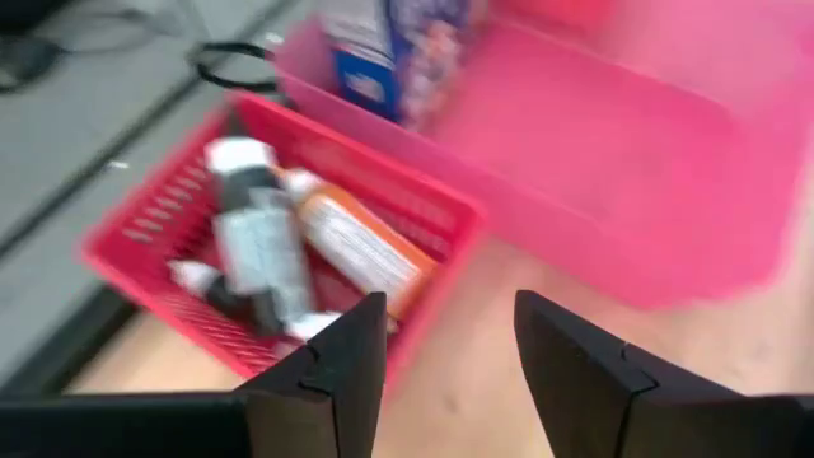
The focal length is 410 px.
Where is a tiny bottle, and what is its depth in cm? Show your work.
Location: (383, 262)
Endpoints: (329, 262), (370, 211)
Size in pixels = √((370 − 329)² + (262 − 211)²) = 65 px
Real size ≈ 3.2 cm
Depth = focal length × real size / size in pixels = 410 × 3.2 / 65 = 20.2 cm
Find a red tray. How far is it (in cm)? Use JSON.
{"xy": [157, 229], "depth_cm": 20.7}
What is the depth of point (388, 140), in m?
0.203
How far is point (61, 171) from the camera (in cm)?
132.0
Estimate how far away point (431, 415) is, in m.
0.198
